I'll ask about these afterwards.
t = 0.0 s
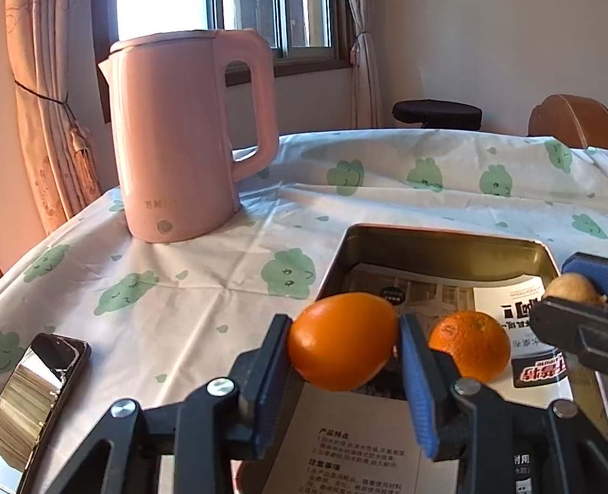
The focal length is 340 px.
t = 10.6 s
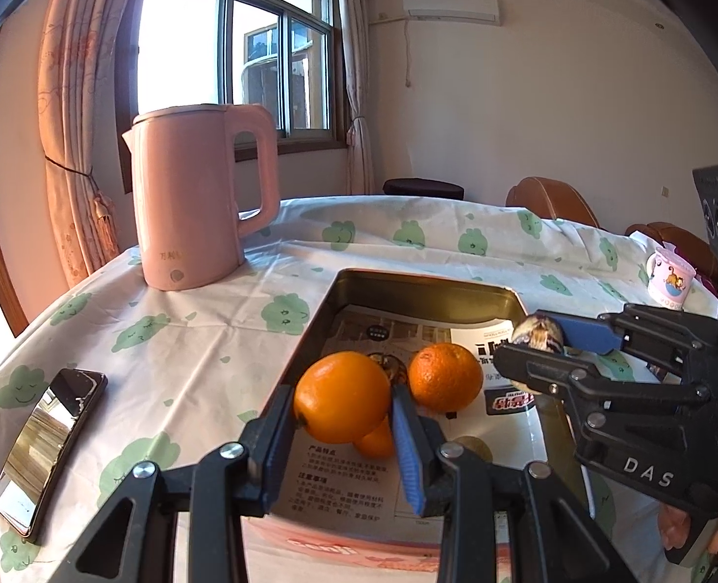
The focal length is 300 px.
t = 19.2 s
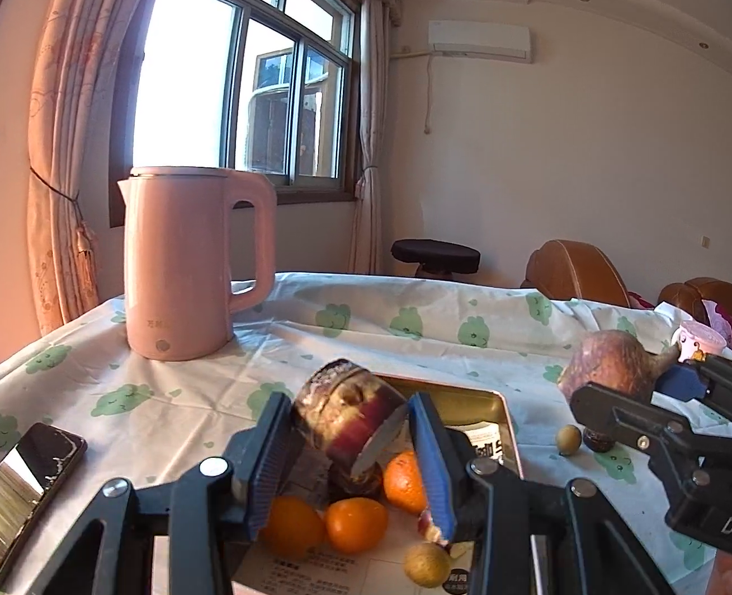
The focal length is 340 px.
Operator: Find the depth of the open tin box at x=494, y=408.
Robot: About 256 mm.
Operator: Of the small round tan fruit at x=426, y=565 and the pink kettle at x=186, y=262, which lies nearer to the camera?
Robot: The small round tan fruit.
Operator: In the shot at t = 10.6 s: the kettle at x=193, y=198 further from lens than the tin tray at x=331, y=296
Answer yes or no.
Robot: yes
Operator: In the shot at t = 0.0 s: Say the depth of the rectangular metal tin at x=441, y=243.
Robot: About 226 mm.
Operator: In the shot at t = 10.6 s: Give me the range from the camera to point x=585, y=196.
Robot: I'd estimate 1896 mm.
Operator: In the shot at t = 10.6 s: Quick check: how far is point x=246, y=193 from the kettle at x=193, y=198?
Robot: 1172 mm
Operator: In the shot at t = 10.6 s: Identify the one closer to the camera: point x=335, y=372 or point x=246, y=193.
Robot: That would be point x=335, y=372.
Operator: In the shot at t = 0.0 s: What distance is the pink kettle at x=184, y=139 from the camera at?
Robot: It's roughly 305 mm from the lens.
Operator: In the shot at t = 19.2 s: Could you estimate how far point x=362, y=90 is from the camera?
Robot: It's about 2068 mm away.
